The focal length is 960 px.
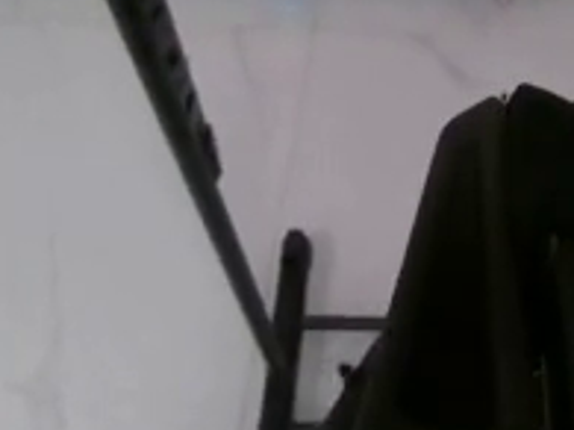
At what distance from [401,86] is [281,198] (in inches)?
10.20

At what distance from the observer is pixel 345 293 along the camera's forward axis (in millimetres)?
1288

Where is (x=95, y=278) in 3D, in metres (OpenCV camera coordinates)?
(-0.249, 0.083, 1.345)

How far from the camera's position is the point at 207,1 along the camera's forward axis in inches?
62.15

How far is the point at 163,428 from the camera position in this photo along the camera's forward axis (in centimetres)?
122.6

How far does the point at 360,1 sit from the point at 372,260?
0.470 meters

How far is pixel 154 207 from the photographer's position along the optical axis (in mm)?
1390

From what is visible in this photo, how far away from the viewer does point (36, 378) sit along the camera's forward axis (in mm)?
1285

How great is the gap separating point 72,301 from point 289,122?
0.396 metres

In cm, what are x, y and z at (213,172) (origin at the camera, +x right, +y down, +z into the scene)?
(-5.8, -3.6, 82.0)

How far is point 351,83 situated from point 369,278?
331 mm

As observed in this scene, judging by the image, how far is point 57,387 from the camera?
4.179 ft

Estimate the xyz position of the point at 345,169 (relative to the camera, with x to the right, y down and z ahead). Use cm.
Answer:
(8.9, -6.6, 138.5)

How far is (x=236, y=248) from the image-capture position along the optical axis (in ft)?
3.028

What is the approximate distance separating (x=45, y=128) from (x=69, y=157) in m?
0.070

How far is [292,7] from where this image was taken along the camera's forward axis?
1550 mm

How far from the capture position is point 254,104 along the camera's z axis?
4.805 ft
